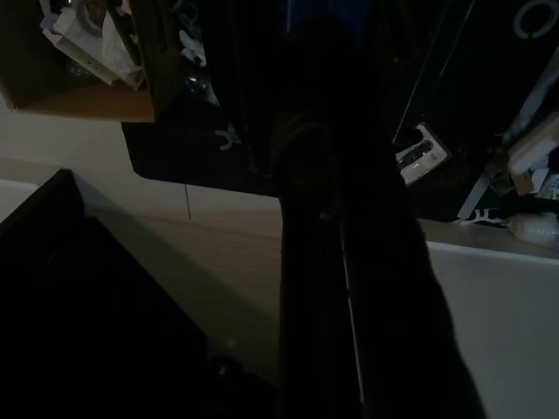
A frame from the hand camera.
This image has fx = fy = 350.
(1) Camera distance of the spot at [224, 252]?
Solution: Estimated at 87.1 cm.
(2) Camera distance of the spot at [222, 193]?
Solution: Estimated at 76.1 cm.
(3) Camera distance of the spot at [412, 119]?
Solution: Estimated at 61.8 cm.
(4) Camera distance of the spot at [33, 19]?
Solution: Estimated at 51.2 cm.
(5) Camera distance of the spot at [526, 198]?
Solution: Estimated at 70.8 cm.
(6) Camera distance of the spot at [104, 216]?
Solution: Estimated at 82.9 cm.
